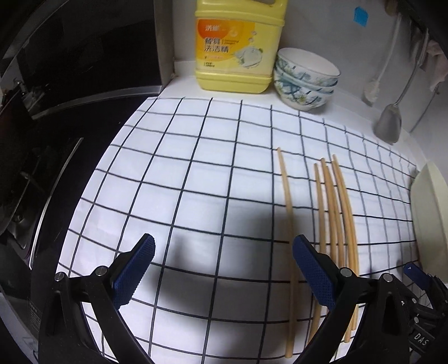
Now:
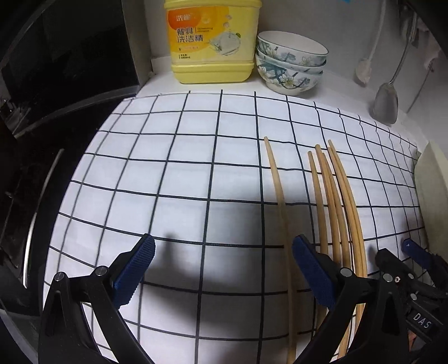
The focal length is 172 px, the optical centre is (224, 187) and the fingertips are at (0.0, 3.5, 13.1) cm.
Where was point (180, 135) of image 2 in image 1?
[203, 138]
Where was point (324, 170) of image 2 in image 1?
[327, 181]
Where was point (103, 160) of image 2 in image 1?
[129, 153]
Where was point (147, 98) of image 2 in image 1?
[171, 100]
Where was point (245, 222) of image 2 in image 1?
[257, 219]
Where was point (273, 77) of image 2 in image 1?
[288, 93]
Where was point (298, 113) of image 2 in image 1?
[308, 128]
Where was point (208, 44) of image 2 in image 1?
[232, 56]
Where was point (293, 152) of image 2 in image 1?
[301, 163]
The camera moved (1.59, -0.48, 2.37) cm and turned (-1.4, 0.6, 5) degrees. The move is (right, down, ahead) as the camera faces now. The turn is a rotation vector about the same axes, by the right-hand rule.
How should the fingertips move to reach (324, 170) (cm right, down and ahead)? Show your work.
In image 1: (327, 181)
Lens distortion: too large to triangulate
Depth by eye ~ 16.6 cm
Right of the camera ~ 11.1 cm
Down from the camera ~ -1.8 cm
Offset = (right, down, depth) - fingertips = (11.1, -1.8, 16.6) - (0.0, 3.5, 13.1) = (11.1, -5.3, 3.5) cm
Would the fingertips close on that exact spot? no
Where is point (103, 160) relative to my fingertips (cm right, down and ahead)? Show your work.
In image 1: (129, 153)
Lens distortion: too large to triangulate
Depth by eye ~ 15.9 cm
Right of the camera ~ -13.7 cm
Down from the camera ~ -3.0 cm
Offset = (right, down, depth) - fingertips = (-13.7, -3.0, 15.9) - (0.0, 3.5, 13.1) = (-13.7, -6.5, 2.8) cm
Would the fingertips close on that exact spot? no
